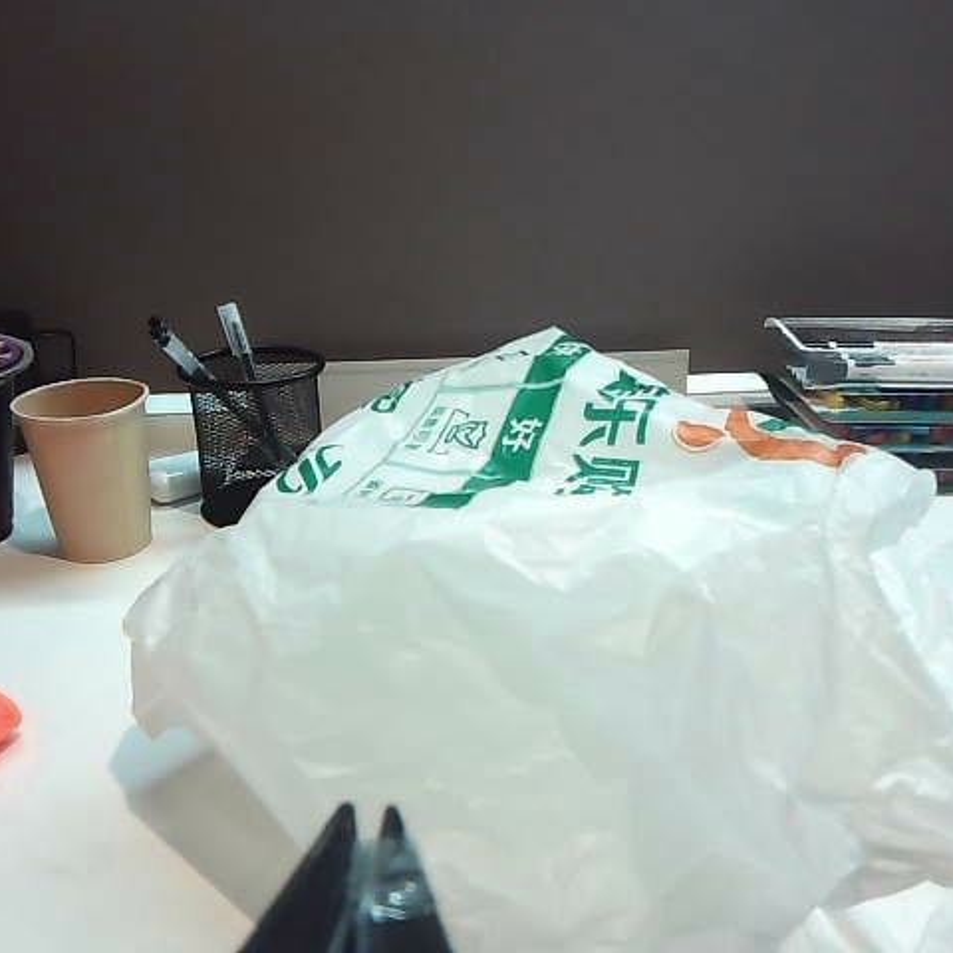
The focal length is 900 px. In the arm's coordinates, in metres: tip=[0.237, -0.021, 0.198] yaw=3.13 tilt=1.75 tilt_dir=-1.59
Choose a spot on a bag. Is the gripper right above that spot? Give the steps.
Bag: at (636, 636)
Going straight down, the gripper lands: below the image
Error right in the image ≈ 0.058 m
Error up in the image ≈ 0.153 m
Image right, in the arm's axes = (cos(yaw), sin(yaw)) = (cos(3.13), sin(3.13)) = (-1.000, 0.012)
Image up, in the arm's axes = (-sin(yaw), cos(yaw)) = (-0.012, -1.000)
Move = error right * image right + error up * image up = 0.058 * (-1.000, 0.012) + 0.153 * (-0.012, -1.000) = (-0.060, -0.152) m
Target = tip + move = (0.237, -0.021) + (-0.060, -0.152) = (0.177, -0.173) m
Distance to move = sqrt((-0.060)^2 + (-0.152)^2) = 0.163 m
Lined up (within 0.02 m)? 0.163 >= 0.02, so no
